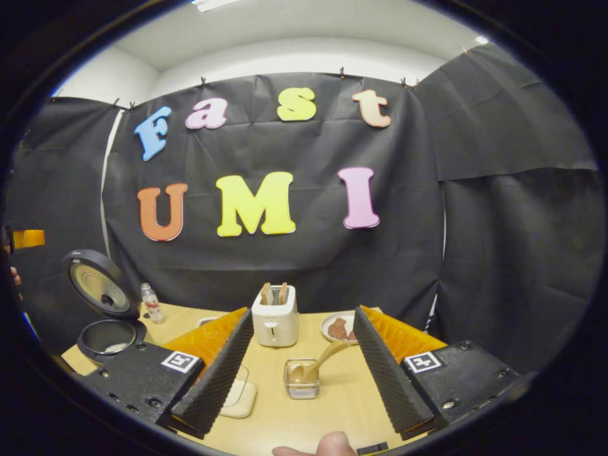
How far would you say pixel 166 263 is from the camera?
829 millimetres

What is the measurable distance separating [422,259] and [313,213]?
2.000ft

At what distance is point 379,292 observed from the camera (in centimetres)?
89.2

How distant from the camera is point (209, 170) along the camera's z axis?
34.43 inches

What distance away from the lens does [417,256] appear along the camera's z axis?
0.89 metres

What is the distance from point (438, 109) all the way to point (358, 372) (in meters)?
1.45

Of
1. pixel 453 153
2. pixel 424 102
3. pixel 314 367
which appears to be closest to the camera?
pixel 314 367

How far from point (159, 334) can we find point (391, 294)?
1.05 metres

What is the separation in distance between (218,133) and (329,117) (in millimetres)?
581

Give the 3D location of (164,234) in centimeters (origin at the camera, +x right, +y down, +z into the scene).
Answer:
(-69.0, 3.4, 83.0)

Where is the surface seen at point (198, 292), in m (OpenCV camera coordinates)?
(-0.513, 0.353, 0.846)

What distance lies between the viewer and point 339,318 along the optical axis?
68.7 cm

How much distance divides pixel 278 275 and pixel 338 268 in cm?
26.8

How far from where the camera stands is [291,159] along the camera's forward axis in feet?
2.96

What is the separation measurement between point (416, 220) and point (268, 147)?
82.2 cm

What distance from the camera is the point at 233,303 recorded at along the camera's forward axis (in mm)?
859

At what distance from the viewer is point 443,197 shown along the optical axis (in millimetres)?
884

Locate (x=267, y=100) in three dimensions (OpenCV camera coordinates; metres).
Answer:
(-0.194, -0.785, 0.880)

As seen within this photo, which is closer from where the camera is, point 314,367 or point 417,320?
point 314,367

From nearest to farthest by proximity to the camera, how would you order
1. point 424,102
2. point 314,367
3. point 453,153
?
point 314,367, point 453,153, point 424,102

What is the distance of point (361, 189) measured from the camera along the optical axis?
35.19 inches

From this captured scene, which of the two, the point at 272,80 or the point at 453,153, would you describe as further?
the point at 272,80

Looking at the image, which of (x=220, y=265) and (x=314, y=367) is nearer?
(x=314, y=367)
